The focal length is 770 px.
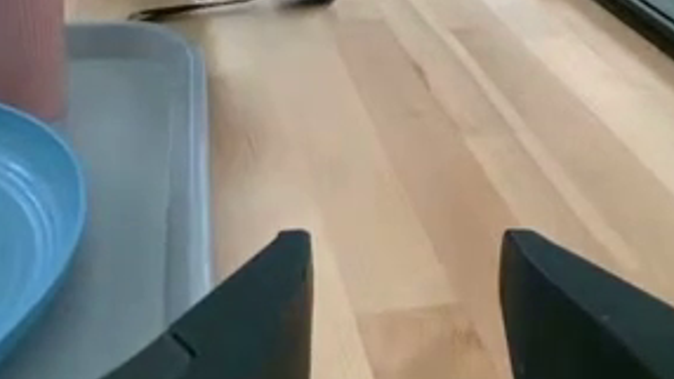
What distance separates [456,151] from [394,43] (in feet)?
0.499

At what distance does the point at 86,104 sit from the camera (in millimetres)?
460

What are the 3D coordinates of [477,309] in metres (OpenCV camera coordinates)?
(0.061, 0.051, 0.330)

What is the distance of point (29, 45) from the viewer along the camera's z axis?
405 mm

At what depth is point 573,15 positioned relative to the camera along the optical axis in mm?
625

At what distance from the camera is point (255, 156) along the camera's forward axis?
0.423 meters

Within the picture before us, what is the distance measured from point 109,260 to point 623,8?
0.479m

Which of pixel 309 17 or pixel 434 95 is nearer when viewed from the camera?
pixel 434 95

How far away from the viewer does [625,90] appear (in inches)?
20.05

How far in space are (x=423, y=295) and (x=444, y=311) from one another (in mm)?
13

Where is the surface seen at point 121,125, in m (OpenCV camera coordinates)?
(-0.126, -0.038, 0.441)

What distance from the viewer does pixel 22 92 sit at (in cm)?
41.8

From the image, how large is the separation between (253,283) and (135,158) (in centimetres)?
34.3

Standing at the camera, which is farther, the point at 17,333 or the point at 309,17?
the point at 309,17

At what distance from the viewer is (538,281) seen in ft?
0.294

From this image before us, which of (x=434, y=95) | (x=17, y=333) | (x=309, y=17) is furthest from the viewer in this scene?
(x=309, y=17)

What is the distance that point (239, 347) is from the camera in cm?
7.1

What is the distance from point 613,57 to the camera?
556mm

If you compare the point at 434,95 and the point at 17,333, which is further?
the point at 434,95

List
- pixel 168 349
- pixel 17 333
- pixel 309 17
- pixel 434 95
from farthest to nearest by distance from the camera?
pixel 309 17 > pixel 434 95 > pixel 17 333 > pixel 168 349

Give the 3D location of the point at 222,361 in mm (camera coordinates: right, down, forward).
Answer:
(-10, 15, 68)

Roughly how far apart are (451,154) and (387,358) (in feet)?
0.537

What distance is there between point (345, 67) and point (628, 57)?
0.215 m
